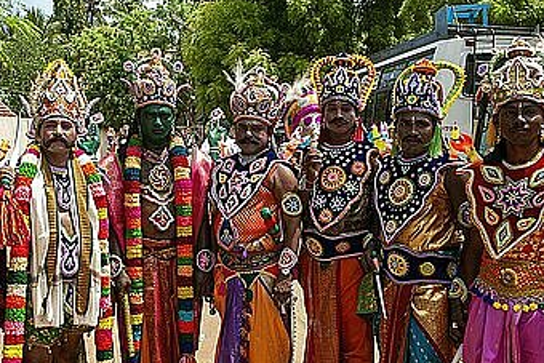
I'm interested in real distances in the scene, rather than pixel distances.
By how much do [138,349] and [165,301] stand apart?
0.35 m

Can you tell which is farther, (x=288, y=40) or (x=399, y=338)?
(x=288, y=40)

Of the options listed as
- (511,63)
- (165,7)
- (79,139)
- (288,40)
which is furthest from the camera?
(165,7)

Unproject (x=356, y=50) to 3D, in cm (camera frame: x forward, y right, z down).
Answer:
(1789, 181, -285)

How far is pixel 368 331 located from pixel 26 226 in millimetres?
2036

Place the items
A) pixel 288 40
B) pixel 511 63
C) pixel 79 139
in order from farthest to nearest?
pixel 288 40
pixel 79 139
pixel 511 63

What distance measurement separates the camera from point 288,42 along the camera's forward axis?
17.9 meters

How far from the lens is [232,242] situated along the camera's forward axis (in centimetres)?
492

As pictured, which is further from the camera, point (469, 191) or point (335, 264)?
point (335, 264)

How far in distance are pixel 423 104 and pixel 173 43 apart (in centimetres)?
2188

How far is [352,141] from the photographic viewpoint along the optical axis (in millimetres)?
4757

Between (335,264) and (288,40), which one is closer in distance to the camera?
(335,264)

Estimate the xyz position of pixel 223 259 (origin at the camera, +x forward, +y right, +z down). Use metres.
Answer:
(5.03, -0.30, 0.49)

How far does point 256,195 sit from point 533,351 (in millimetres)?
1805

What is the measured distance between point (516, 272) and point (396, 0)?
1519 cm

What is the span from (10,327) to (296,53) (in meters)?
14.4

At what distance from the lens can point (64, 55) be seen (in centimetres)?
2635

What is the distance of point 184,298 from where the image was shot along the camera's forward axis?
5046mm

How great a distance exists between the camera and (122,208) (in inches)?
194

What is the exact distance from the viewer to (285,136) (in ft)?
19.3

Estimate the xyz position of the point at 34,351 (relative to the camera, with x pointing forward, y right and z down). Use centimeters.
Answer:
(429, -128, 92)

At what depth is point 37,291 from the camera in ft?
13.7

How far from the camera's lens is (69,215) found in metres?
4.36
